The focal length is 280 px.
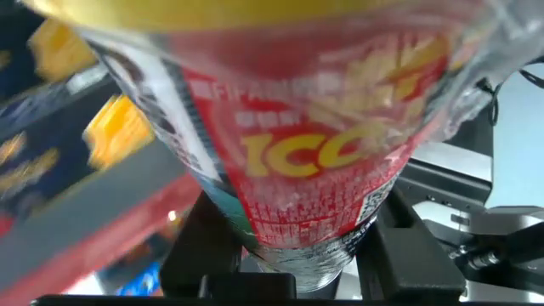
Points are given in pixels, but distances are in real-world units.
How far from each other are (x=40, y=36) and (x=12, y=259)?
0.284 m

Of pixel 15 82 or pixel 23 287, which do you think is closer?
pixel 23 287

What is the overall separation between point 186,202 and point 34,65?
29.4cm

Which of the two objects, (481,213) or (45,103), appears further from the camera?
(481,213)

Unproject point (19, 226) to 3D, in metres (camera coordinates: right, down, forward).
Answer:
(-0.261, 0.071, 0.283)

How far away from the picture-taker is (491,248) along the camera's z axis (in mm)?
379

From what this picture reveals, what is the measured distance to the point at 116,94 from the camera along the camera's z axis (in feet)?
0.909

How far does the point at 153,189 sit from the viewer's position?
31.1 cm

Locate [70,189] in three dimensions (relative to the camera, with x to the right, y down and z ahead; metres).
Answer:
(-0.224, 0.035, 0.305)

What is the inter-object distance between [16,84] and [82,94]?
8.59 inches

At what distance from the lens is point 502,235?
37.3 centimetres

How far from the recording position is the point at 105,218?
0.290 metres

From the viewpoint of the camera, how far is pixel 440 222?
1.357ft

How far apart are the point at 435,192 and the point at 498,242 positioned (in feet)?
0.338

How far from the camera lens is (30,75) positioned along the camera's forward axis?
15.06 inches

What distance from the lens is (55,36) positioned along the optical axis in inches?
14.78

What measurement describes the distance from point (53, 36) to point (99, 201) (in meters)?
0.252

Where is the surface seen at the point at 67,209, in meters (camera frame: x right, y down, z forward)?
(-0.218, 0.055, 0.293)

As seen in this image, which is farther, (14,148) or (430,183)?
(430,183)

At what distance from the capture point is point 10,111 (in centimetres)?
23.5

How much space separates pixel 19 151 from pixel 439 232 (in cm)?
52.3
